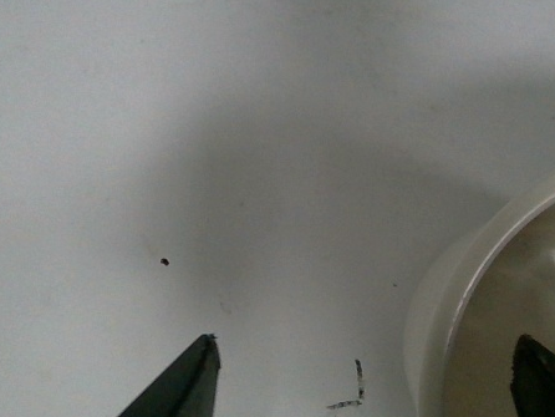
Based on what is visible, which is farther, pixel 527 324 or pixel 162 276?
pixel 162 276

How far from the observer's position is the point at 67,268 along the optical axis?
17.2 cm

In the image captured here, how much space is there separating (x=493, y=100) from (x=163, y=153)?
11.2 centimetres

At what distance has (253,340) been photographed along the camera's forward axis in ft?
0.525

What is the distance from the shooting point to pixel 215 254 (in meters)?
0.166

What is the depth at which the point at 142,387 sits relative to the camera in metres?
0.162

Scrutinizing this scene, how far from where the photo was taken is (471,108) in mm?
161

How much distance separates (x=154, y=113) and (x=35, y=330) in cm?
8.4

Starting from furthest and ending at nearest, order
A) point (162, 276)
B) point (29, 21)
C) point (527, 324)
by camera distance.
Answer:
point (29, 21) > point (162, 276) > point (527, 324)

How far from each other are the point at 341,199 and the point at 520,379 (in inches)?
3.29

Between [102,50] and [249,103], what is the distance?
5.7cm

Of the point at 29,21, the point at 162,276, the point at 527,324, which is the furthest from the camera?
the point at 29,21

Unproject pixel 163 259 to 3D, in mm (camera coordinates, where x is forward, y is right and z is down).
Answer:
(169, -38, 17)

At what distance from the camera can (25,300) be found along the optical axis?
0.564 ft

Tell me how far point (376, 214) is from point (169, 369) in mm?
93

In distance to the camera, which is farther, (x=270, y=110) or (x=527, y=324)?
(x=270, y=110)

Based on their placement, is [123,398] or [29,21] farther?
[29,21]

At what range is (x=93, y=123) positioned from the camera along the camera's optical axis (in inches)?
7.01

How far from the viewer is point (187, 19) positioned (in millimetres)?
180

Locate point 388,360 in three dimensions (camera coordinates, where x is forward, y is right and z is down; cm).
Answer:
(15.3, 3.5, 4.8)

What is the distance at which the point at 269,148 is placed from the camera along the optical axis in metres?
0.168

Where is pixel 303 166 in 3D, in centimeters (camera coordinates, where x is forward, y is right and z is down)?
(16.6, 0.9, -1.4)

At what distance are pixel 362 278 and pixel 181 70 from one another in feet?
0.311
